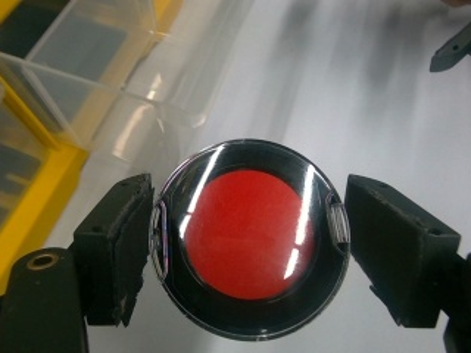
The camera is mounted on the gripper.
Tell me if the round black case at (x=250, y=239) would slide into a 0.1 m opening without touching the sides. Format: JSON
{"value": true}

